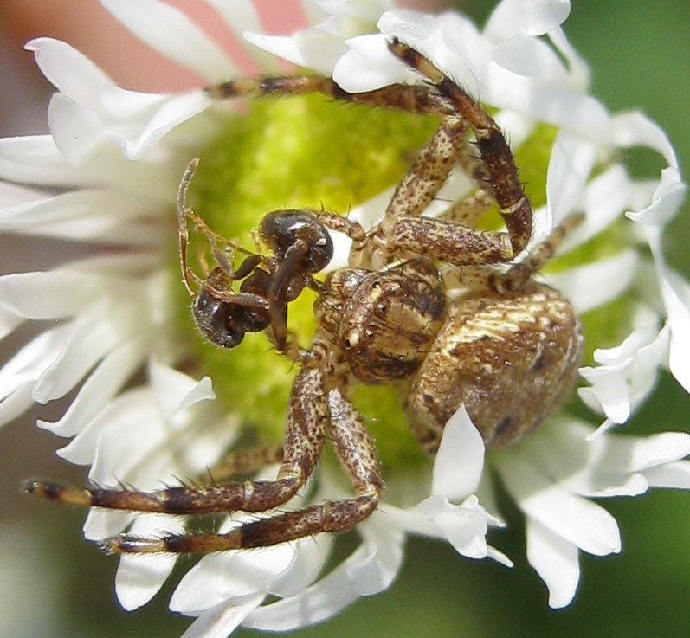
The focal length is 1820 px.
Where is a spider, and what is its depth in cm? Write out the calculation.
Location: (376, 320)
Edges: (168, 550), (514, 164)
Apparent span = √((514 − 168)² + (550 − 164)²) = 518 px
Physical span ≈ 1.1 cm
Distance from the camera = focal length × physical span ÷ apparent span = 1820 × 1.1 ÷ 518 = 3.9 cm
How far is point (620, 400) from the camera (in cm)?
3.8
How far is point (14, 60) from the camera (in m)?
0.055
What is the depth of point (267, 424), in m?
0.043
